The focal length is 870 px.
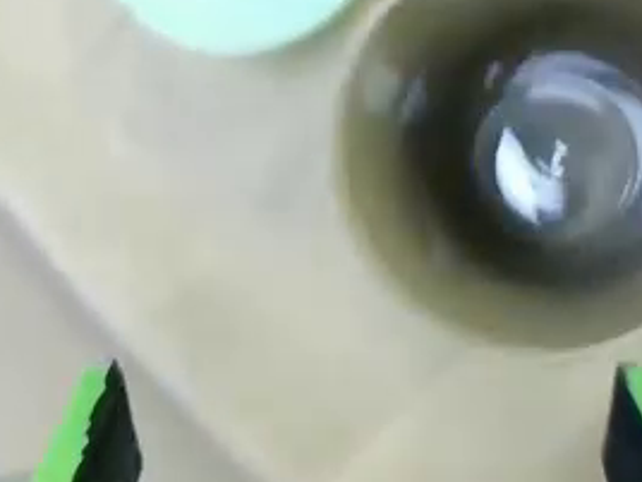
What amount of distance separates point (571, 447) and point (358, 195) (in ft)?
0.619

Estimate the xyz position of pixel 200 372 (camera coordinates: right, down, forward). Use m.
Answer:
(-0.049, 0.054, 0.352)

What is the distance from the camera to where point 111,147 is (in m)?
0.365

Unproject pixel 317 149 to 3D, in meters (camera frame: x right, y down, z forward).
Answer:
(-0.002, -0.036, 0.342)

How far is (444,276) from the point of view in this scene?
198 millimetres

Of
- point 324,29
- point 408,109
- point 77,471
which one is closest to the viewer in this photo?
point 77,471

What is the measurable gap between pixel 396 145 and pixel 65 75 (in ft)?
0.739

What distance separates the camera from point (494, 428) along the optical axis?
13.06 inches

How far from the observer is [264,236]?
351 millimetres

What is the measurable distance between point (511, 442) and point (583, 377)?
0.038 meters

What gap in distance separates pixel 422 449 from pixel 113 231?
156mm

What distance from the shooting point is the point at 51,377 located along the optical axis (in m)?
0.402

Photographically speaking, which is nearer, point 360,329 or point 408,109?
point 408,109

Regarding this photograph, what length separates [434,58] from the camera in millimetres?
187

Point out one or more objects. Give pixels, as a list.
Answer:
- brown cup (540, 145)

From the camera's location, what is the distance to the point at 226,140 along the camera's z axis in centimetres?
35.3

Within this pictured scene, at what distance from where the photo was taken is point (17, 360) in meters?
0.407

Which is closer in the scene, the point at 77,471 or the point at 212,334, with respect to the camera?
the point at 77,471
